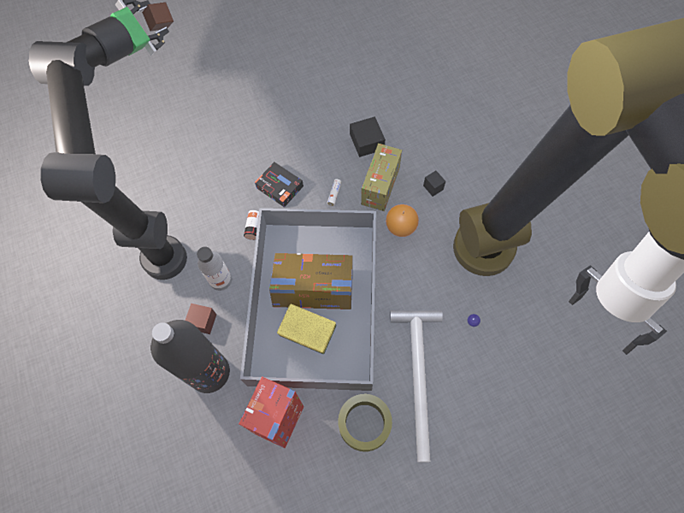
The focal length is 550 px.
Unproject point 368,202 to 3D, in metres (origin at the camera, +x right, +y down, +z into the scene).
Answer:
(0.061, -0.127, 1.289)

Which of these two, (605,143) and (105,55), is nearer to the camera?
(605,143)

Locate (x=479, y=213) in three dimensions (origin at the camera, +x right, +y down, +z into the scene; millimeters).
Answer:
(279, -88, 1120)

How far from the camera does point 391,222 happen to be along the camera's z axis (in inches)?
48.47

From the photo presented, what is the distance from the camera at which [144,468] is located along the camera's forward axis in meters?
1.088

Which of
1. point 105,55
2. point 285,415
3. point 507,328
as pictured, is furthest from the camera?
point 507,328

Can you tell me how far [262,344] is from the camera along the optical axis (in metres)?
1.180

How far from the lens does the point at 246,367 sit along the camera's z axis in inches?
43.82

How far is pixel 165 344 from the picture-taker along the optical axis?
0.888 m

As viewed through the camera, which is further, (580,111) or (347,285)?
(347,285)

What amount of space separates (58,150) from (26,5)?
1.026 meters

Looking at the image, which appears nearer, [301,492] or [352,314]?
[301,492]

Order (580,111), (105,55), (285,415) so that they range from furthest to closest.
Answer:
(105,55)
(285,415)
(580,111)

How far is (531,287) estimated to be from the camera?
4.004 feet

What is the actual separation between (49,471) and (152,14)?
93.4 centimetres

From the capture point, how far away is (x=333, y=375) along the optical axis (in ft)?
3.772

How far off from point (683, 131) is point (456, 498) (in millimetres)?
772

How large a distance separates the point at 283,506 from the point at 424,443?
0.972 feet

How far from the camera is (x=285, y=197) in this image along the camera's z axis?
1292mm

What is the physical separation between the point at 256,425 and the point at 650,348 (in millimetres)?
829

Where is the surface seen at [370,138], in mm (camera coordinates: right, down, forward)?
(69, -287, 1336)

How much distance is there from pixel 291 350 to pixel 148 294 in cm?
35.1

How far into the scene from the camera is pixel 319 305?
3.841 ft
